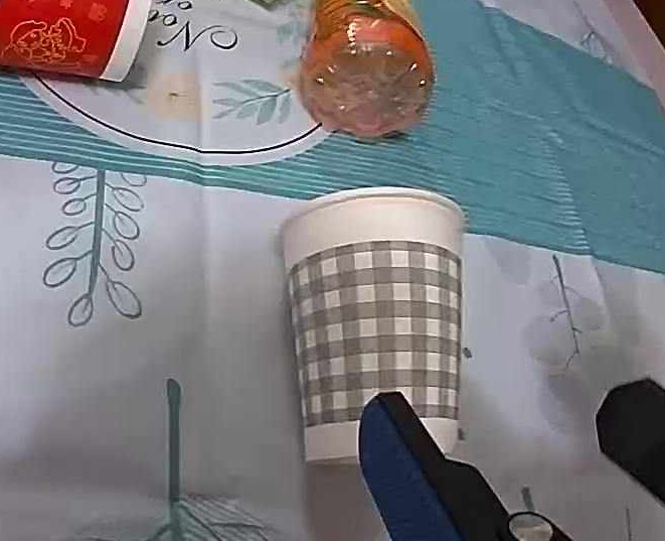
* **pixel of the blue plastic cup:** not in frame
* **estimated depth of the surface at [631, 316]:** 37 centimeters
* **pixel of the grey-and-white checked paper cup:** [375, 330]
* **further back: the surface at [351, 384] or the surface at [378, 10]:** the surface at [378, 10]
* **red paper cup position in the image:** [52, 2]
